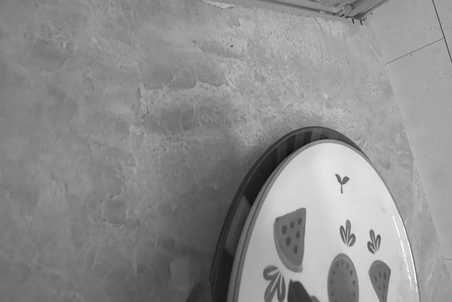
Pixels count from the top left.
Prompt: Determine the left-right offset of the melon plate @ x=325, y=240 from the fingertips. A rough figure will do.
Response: My estimate is 55 mm right.

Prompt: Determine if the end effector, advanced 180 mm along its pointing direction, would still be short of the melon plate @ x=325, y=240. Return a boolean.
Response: false

